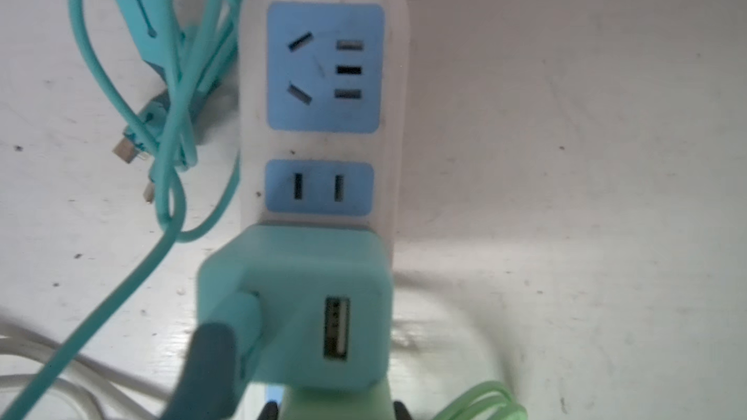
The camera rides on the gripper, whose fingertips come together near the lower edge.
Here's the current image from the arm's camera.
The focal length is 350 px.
Tell me if the tool tip is pointed at the teal charger @ (322, 297) with no more than 2cm of miss. Reply YES or NO.
Answer:
NO
What distance separates the teal charger @ (322, 297) from the camera? Use a full sentence.
Answer:
The depth of the teal charger @ (322, 297) is 8.3cm.
